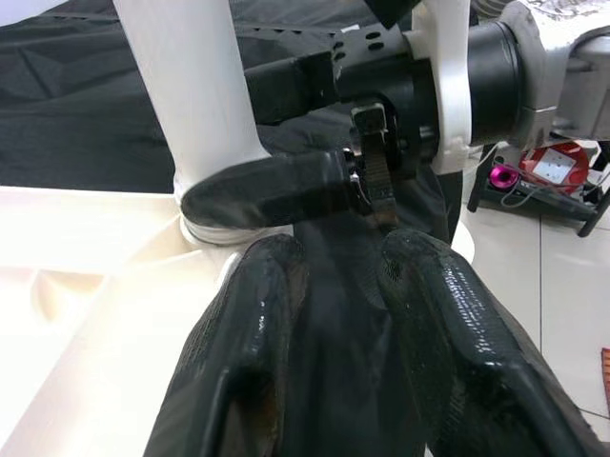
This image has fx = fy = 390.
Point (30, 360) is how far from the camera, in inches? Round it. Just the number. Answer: 6
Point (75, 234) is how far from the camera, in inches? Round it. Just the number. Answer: 7
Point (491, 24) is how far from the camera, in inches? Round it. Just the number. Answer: 6
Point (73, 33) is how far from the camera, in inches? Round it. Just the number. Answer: 17
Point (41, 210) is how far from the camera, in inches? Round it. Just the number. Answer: 8
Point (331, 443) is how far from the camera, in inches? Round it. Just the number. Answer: 6
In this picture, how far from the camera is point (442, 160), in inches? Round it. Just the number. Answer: 6
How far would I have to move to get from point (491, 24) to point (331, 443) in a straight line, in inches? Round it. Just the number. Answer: 6
